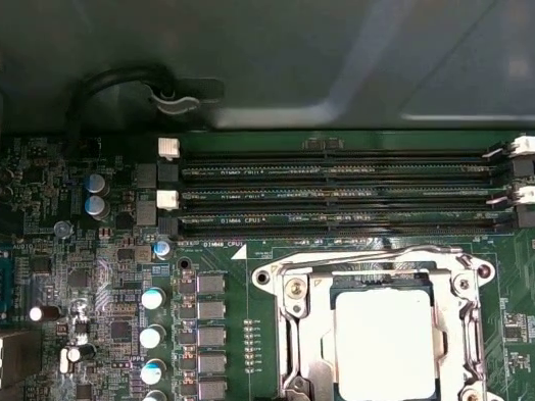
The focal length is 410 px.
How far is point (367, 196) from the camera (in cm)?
17.0
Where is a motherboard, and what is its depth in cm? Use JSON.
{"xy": [169, 262], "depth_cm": 16.6}
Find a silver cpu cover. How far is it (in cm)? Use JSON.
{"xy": [381, 347], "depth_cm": 15.7}
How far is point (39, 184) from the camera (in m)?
0.167
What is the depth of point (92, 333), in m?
0.162
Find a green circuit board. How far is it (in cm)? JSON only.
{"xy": [99, 269], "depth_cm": 16.5}
